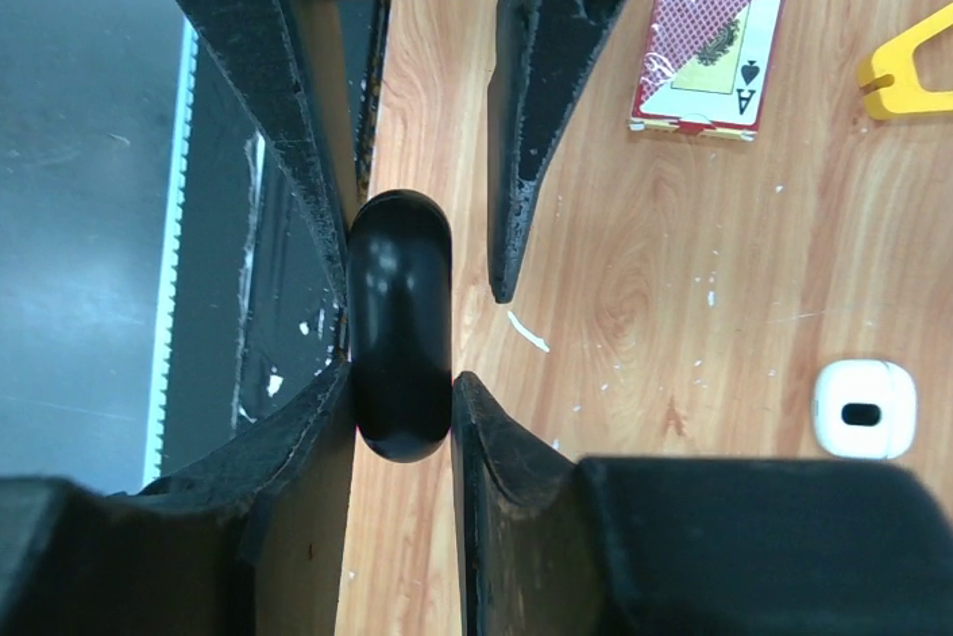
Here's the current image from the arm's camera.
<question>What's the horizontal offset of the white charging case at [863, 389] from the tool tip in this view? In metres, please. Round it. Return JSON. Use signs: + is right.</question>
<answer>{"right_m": 0.23}</answer>
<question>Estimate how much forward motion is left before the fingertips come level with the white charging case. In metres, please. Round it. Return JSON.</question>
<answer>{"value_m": 0.08}</answer>
